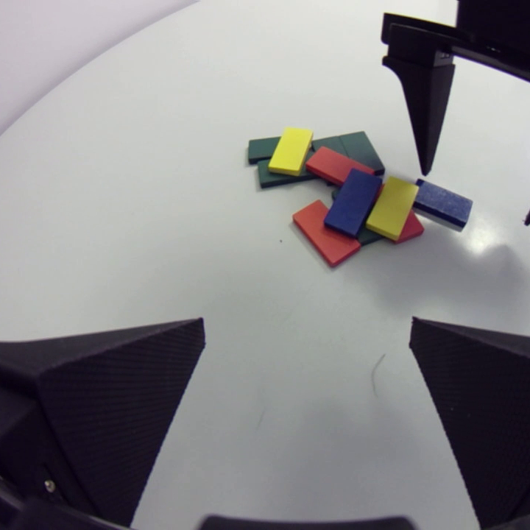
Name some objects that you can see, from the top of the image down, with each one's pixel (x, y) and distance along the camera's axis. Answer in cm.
1. dark green block: [358, 147], 23.4 cm
2. dark green block: [260, 149], 23.8 cm
3. yellow block: [288, 157], 22.4 cm
4. red block: [327, 163], 22.0 cm
5. dark green block: [266, 179], 22.3 cm
6. blue block: [440, 202], 20.6 cm
7. blue block: [348, 214], 19.6 cm
8. yellow block: [389, 216], 19.6 cm
9. red block: [413, 227], 19.8 cm
10. red block: [335, 246], 19.4 cm

